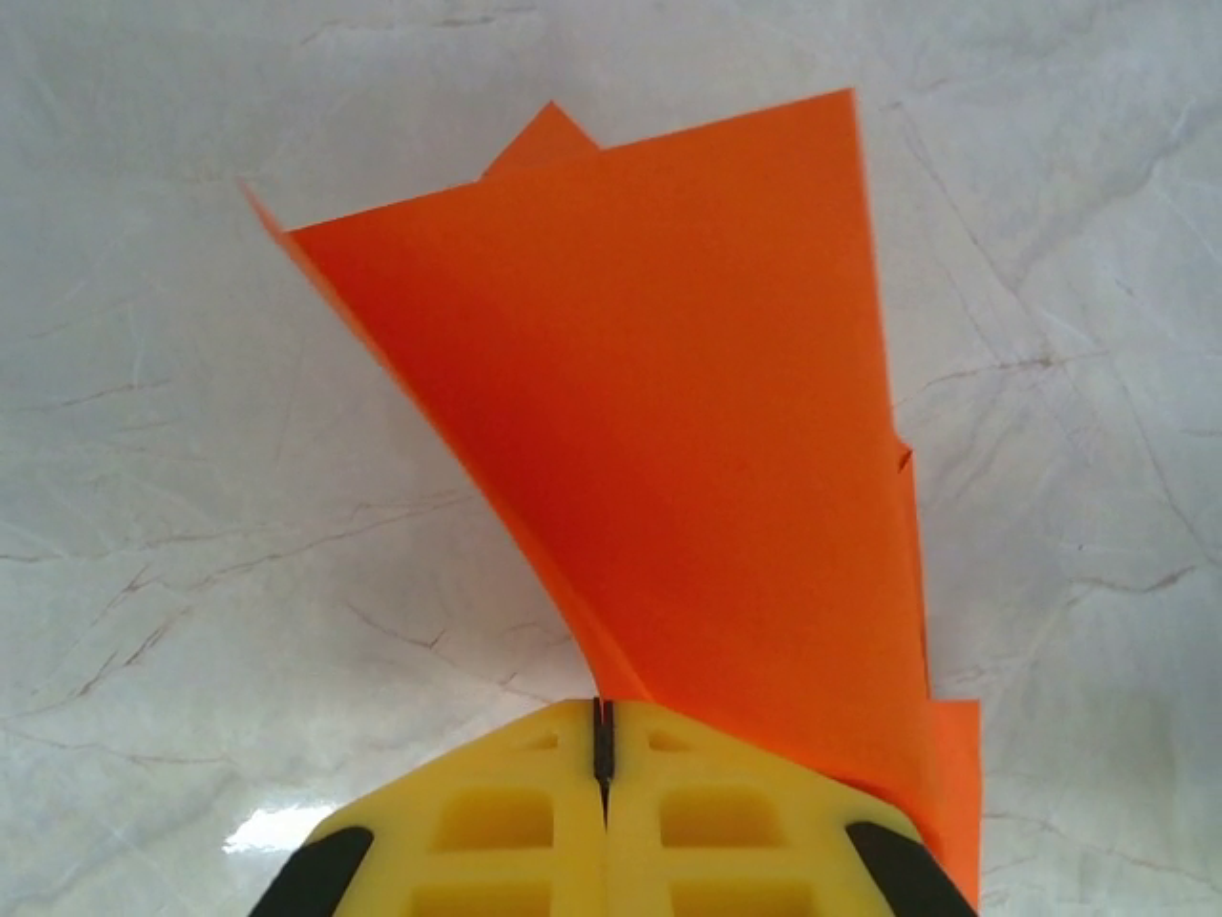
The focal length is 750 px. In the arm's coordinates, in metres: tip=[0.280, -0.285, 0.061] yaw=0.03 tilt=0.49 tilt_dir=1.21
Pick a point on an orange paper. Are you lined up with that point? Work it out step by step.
Orange paper: pixel (634, 329)
Going straight down, the gripper lands at: (557, 655)
Error right in the picture: about 0.013 m
Error up in the picture: about 0.058 m
Picture right, in the arm's axes = (cos(yaw), sin(yaw)) = (cos(0.03), sin(0.03)) = (1.000, 0.030)
Picture up, in the arm's axes = (-sin(yaw), cos(yaw)) = (-0.030, 1.000)
Move = error right * picture right + error up * picture up = 0.013 * (1.000, 0.030) + 0.058 * (-0.030, 1.000) = (0.011, 0.058) m
Target = tip + move = (0.280, -0.285) + (0.011, 0.058) = (0.291, -0.227) m
Distance to move = sqrt(0.011^2 + 0.058^2) = 0.059 m
Lined up (within 0.02 m)? 0.059 >= 0.02, so no
